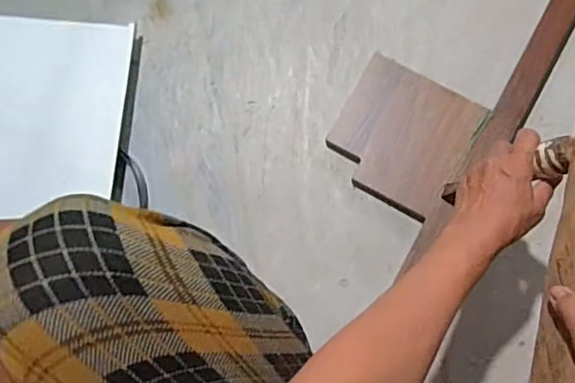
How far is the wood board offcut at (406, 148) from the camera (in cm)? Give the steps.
Edge pixels: (342, 107), (459, 167)
Actual span ≈ 17.3 cm
Span in pixels = √((459 − 342)² + (167 − 107)²) = 131 px
Focal length ≈ 560 px
Depth = focal length × actual span ÷ span in pixels = 560 × 17.3 ÷ 131 = 74.0 cm
